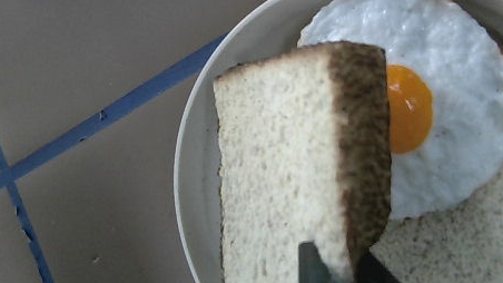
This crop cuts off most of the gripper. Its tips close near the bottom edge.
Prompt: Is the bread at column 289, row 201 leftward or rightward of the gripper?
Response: left

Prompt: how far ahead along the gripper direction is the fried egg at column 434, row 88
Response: 0.034 meters

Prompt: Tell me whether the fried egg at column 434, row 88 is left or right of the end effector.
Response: right

